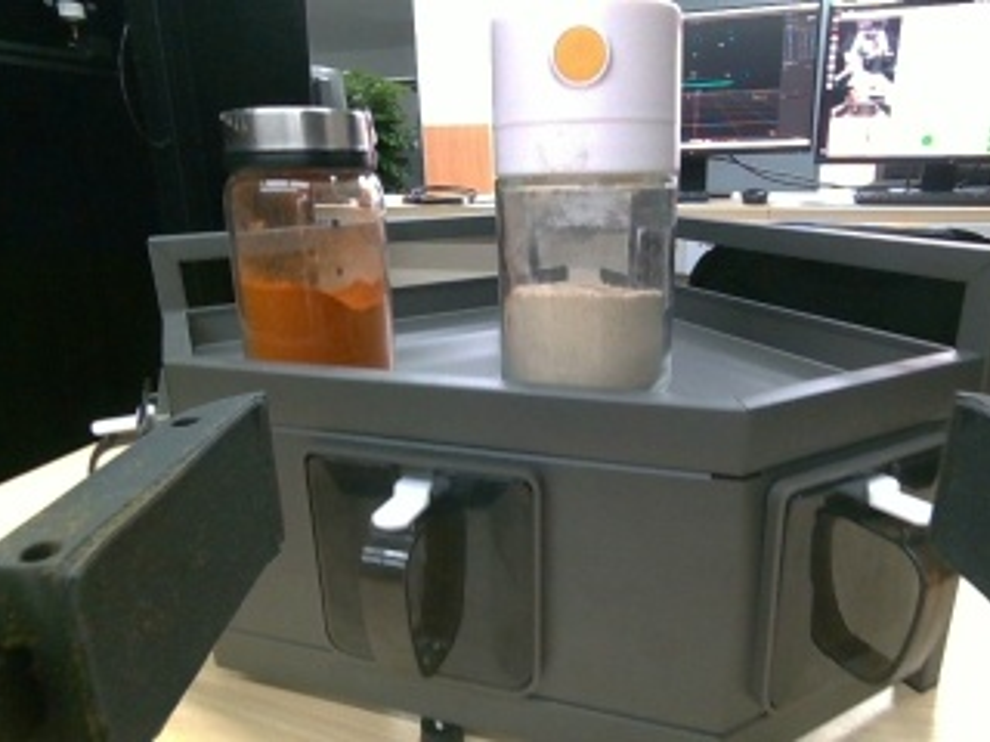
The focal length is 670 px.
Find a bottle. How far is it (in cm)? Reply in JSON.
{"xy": [304, 196], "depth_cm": 26.0}
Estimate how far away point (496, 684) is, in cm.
22.6
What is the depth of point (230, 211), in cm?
26.3
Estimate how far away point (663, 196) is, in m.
0.216
